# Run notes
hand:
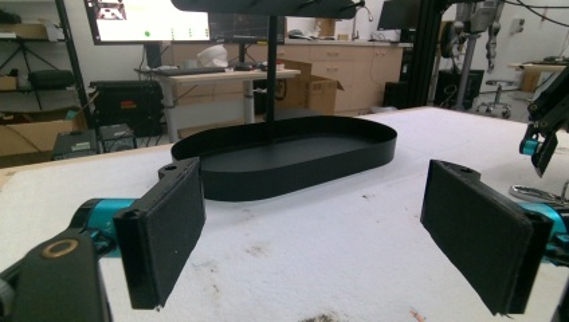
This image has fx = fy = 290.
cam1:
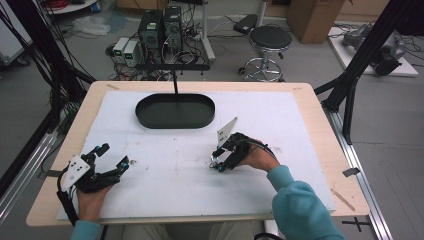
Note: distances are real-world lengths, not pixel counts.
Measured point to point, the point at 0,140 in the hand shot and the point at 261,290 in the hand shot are 2.53 m apart.
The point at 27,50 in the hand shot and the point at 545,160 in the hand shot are 3.30 m apart.
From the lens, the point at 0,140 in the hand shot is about 1.89 m away.
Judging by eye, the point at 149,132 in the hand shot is 2.48 m from the camera.
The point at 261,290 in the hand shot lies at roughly 0.17 m from the camera.
